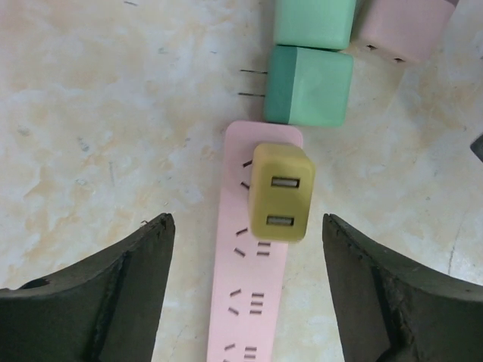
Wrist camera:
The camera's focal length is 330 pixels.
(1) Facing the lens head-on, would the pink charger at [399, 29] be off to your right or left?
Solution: Left.
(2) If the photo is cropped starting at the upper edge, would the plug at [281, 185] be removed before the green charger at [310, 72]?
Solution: No.
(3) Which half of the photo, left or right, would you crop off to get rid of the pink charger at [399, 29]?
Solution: Right.
